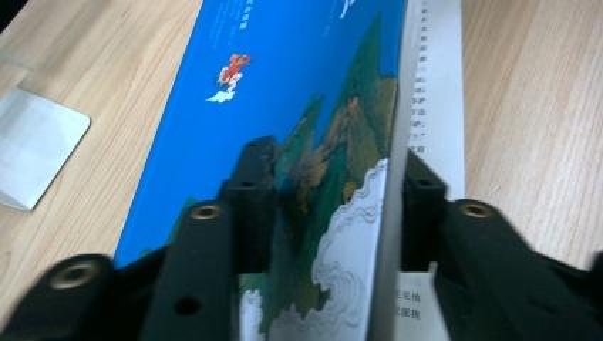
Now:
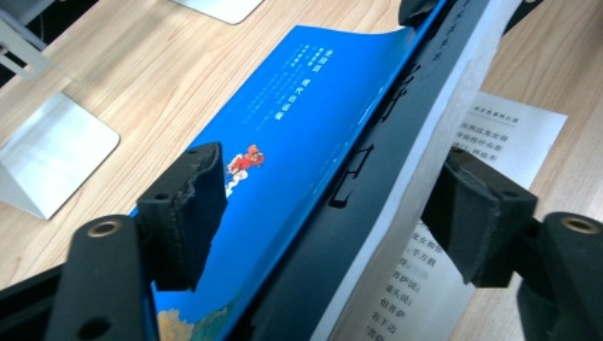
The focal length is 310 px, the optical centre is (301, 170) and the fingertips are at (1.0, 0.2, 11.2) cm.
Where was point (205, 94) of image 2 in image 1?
[170, 61]
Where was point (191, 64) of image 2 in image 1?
[150, 36]
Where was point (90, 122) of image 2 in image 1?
[54, 112]
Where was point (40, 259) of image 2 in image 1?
[31, 248]
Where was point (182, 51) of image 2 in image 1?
[139, 25]
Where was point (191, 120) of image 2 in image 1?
[161, 87]
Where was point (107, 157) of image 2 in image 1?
[81, 139]
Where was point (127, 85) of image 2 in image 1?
[87, 68]
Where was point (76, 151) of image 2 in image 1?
[46, 140]
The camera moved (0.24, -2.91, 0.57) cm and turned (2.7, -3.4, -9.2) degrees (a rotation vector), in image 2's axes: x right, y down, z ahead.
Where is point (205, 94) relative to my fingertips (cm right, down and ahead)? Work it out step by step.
Match in image 1: (170, 61)
Lens distortion: small
Corrected for the turn = (170, 61) rotated by (-2.7, 3.4, 9.2) degrees = (210, 62)
Disparity in y = 62 - 94 = -32 px
Pixels from centre = 62 - 170 = -108 px
Depth = (focal length × move down - pixels from centre × move ahead) / disparity = (310 × (-2.91) - (-108) × 0.57) / (-32) = (-902.1 - (-61.56)) / (-32) = -840.54 / (-32) = 26.3 cm
Right of the camera = (x - centre x) × depth / focal length = (205 - 301) × 26.3 / 310 = -8.1 cm
Down from the camera = (y - centre y) × depth / focal length = (94 - 170) × 26.3 / 310 = -6.4 cm
Offset = (right, down, depth) - fingertips = (-8.1, -6.4, 26.3) - (1.0, 0.2, 11.2) = (-9.1, -6.6, 15.1) cm
Between the fingers? no
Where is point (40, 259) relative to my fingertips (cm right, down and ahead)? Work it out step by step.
Match in image 1: (31, 248)
Lens distortion: small
Corrected for the turn = (31, 248) rotated by (-2.7, 3.4, 9.2) degrees = (50, 218)
Disparity in y = 218 - 259 = -41 px
Pixels from centre = 218 - 170 = 48 px
Depth = (focal length × move down - pixels from centre × move ahead) / disparity = (310 × (-2.91) - 48 × 0.57) / (-41) = (-902.1 - 27.36) / (-41) = -929.46 / (-41) = 22.7 cm
Right of the camera ≈ -19.4 cm
Down from the camera ≈ 6.6 cm
Offset = (right, down, depth) - fingertips = (-19.4, 6.6, 22.7) - (1.0, 0.2, 11.2) = (-20.4, 6.4, 11.5) cm
Between the fingers? no
